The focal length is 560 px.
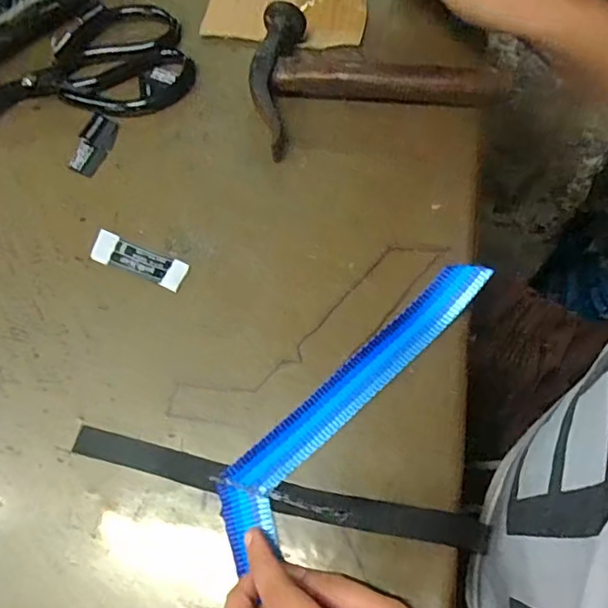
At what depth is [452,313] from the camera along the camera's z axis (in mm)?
339

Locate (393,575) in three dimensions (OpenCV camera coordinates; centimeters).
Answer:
(4.6, 13.9, 28.8)

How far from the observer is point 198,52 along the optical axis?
0.45 m

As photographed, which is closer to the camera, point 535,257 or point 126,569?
point 126,569

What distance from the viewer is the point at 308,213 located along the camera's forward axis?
0.38 metres

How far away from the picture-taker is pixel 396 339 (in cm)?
33.9

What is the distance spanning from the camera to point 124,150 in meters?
0.41

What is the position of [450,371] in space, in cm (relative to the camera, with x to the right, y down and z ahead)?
(8.8, 4.0, 33.7)

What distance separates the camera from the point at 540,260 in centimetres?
86.5

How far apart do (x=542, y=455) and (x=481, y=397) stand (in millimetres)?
169

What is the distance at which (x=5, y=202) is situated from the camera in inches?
15.36

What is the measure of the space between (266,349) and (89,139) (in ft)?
0.68

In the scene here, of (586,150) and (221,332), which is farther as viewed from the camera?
(586,150)

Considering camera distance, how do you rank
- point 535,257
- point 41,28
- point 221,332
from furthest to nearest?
point 535,257
point 41,28
point 221,332

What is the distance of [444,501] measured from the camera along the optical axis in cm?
29.9

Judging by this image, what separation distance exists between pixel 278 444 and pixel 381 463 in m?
0.06

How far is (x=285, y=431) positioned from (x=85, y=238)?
0.19 m

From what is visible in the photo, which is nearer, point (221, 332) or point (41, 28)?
point (221, 332)

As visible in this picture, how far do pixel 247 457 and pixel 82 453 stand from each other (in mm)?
93

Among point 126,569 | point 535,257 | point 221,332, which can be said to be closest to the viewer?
point 126,569

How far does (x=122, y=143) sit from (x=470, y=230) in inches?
9.93

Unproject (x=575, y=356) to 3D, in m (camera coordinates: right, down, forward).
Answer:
(0.221, 0.043, 0.459)

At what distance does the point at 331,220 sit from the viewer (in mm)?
378
